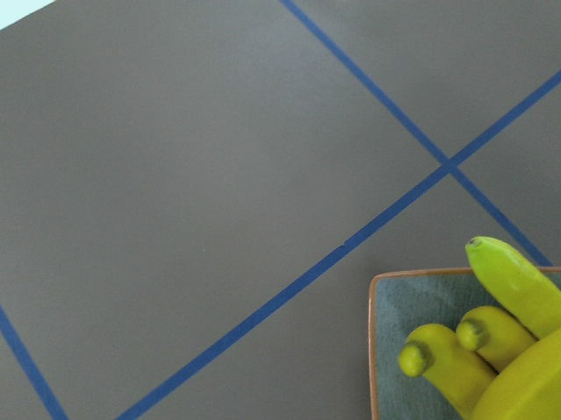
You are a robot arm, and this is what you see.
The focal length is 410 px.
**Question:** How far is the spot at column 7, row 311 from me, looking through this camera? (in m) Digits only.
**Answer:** 0.339

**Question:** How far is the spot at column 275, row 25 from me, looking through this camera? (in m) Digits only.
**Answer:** 0.434

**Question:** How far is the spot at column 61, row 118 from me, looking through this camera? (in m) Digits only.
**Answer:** 0.392

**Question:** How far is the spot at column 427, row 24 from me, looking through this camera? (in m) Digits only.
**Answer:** 0.441

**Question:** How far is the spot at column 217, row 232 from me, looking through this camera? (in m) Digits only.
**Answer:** 0.365

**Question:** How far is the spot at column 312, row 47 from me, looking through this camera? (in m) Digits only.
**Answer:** 0.427

